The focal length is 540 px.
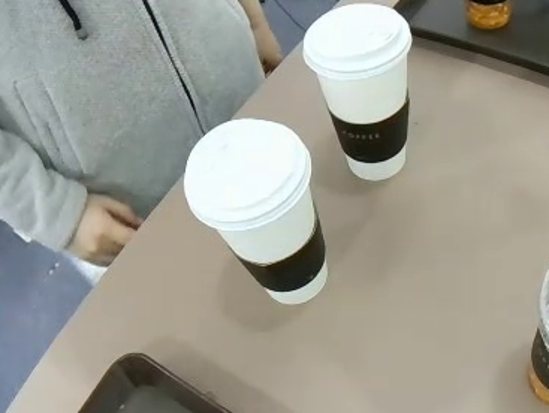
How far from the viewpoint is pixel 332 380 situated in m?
0.434

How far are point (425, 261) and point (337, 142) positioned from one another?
17.2cm

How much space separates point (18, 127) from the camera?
1.895 ft

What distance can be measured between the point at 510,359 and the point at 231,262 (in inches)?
10.86

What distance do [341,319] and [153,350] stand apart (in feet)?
0.595

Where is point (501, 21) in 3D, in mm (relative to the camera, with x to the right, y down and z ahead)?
(280, -240, 617)

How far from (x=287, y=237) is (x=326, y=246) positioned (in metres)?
0.128

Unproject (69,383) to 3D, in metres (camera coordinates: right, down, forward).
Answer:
(-0.209, 0.171, 0.496)

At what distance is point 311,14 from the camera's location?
2.308 m

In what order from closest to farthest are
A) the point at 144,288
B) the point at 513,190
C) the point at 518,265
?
the point at 518,265 → the point at 513,190 → the point at 144,288

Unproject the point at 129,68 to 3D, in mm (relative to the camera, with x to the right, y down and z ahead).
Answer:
(-166, -157, 589)

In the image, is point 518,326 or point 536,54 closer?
point 518,326

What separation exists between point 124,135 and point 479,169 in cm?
40.1

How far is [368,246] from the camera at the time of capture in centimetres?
49.9

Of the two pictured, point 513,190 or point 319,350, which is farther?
point 513,190

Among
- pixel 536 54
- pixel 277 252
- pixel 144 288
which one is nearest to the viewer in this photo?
pixel 277 252

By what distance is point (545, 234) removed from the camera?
457 millimetres

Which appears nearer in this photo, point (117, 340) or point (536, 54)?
point (117, 340)

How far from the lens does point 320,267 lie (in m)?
0.462

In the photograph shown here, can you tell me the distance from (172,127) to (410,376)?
41.6 cm

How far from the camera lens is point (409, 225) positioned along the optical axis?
0.500 m

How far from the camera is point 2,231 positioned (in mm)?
1900

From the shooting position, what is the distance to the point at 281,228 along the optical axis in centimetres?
37.5
